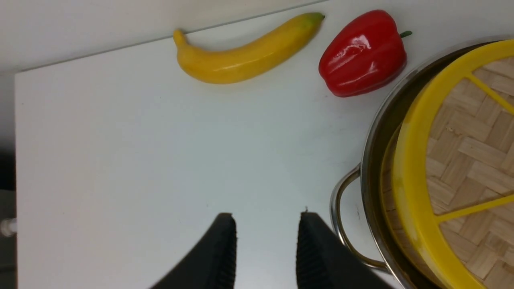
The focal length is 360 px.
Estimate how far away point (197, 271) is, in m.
0.080
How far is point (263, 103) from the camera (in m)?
0.438
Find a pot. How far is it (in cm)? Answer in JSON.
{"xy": [396, 266], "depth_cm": 31.1}
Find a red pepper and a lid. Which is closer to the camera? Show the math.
Red pepper: at (363, 61), depth ≈ 36.8 cm
Lid: at (454, 153), depth ≈ 29.2 cm
Compare the depths: 29.2 < 36.8
Closer to the camera: lid
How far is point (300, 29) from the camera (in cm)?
41.8
